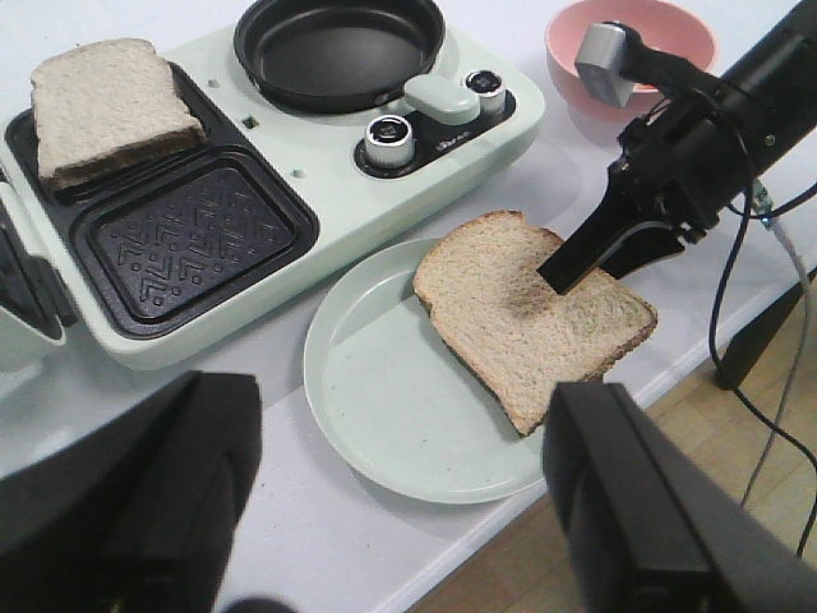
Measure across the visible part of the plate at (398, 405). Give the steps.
Physical size ≈ 16.6 cm
Opposite edges: (345, 275), (473, 502)
Apparent size = √((473 − 345)² + (502 − 275)²) = 261 px
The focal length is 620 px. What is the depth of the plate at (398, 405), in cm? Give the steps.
Distance from the camera = focal length × physical size ÷ apparent size = 620 × 16.6 ÷ 261 = 39.4 cm
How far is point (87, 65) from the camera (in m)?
0.479
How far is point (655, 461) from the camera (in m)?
0.087
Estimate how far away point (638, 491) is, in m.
0.081
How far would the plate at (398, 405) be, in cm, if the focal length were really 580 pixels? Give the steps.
Distance from the camera = focal length × physical size ÷ apparent size = 580 × 16.6 ÷ 261 = 36.9 cm
